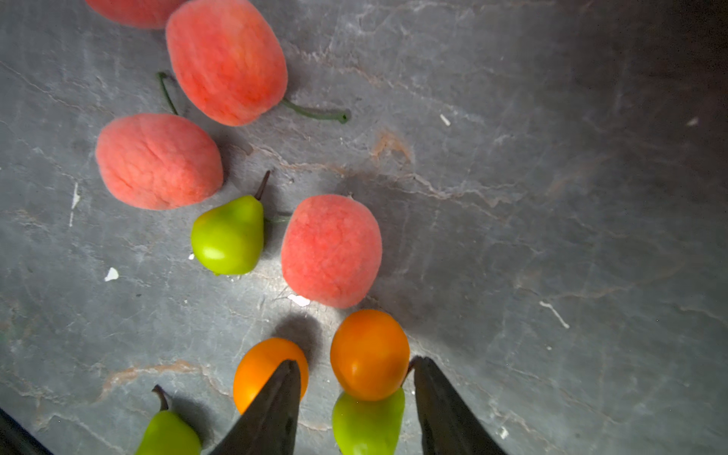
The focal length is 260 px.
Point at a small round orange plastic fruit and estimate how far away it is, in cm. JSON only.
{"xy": [370, 345], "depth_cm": 9.9}
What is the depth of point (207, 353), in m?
0.143
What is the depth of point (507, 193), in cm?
10.9
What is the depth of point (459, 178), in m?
0.112
